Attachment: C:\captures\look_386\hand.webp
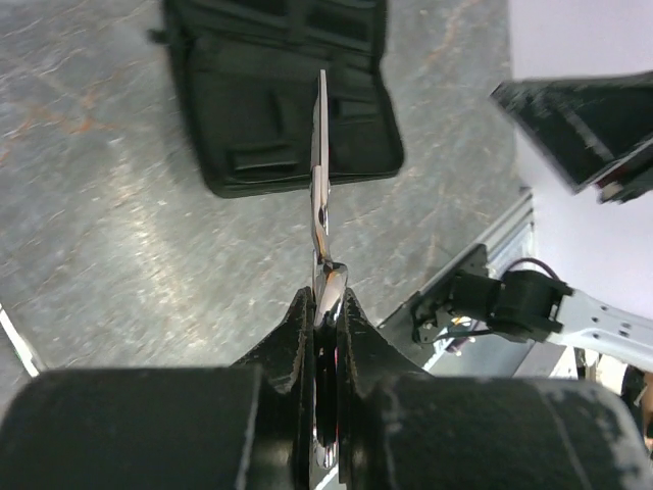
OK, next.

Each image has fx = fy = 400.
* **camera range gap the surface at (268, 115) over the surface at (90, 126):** 65 mm
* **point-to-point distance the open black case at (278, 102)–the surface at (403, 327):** 327 mm
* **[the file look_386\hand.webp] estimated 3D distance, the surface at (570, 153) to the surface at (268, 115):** 211 mm
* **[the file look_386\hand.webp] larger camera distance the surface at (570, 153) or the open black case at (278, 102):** the open black case at (278, 102)
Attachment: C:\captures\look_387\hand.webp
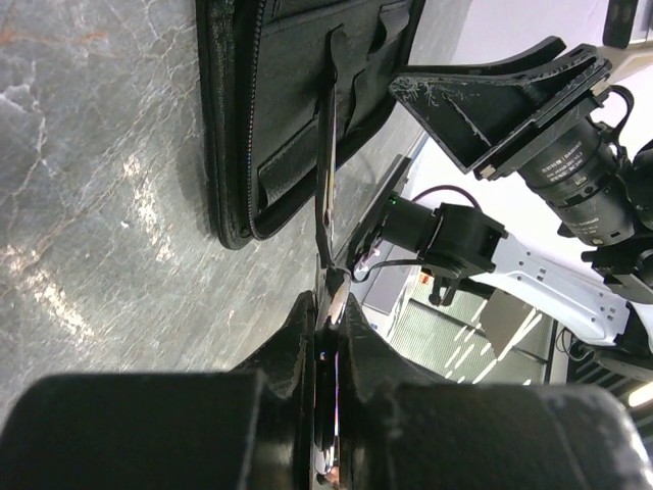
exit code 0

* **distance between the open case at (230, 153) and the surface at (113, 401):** 120 mm
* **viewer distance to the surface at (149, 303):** 151 mm
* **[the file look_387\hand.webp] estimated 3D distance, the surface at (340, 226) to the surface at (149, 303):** 252 mm
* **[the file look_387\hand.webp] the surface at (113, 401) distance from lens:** 32 mm
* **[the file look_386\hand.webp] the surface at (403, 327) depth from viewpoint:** 519 mm
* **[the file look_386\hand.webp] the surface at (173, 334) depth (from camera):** 305 mm
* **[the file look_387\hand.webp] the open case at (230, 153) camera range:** 141 mm
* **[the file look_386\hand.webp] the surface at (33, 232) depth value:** 235 mm
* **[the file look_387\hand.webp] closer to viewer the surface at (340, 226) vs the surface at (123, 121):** the surface at (123, 121)
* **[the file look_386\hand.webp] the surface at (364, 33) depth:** 384 mm
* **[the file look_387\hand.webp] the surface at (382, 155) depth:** 433 mm
